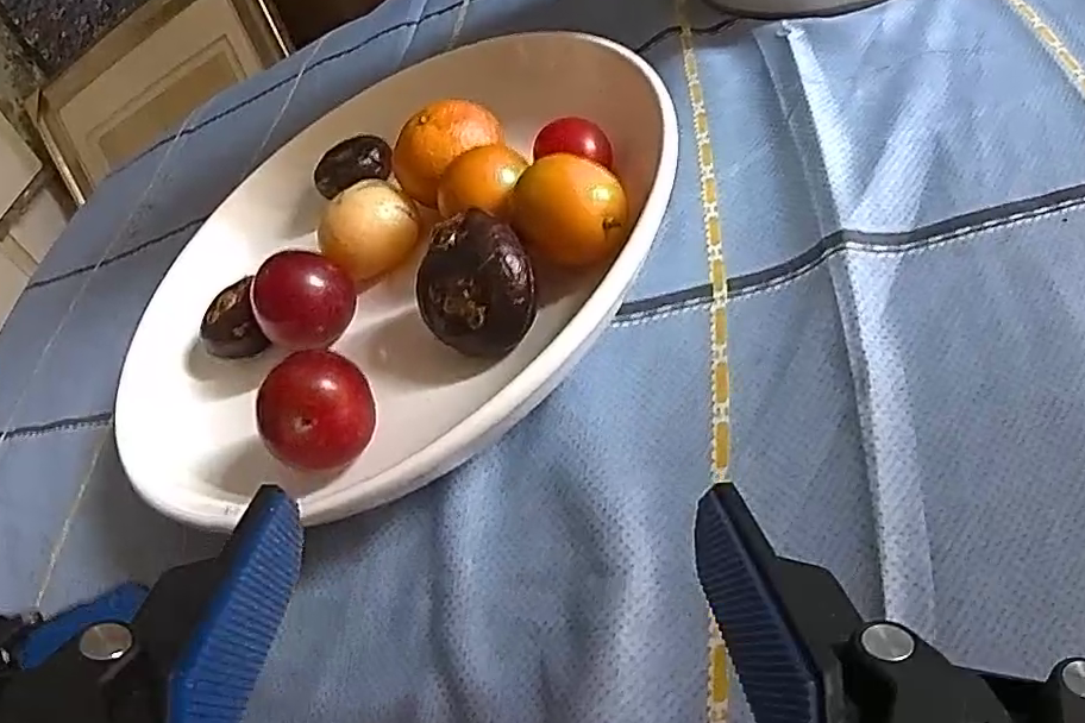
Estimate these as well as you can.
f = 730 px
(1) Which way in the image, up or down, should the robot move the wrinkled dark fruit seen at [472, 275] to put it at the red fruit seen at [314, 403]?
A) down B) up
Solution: A
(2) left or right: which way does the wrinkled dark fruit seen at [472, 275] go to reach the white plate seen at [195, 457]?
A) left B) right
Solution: A
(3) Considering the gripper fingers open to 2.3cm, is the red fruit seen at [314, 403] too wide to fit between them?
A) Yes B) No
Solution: A
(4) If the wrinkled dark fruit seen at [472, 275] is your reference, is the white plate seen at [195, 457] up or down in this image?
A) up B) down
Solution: B
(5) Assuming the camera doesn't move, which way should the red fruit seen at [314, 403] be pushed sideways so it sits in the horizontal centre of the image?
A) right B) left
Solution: A
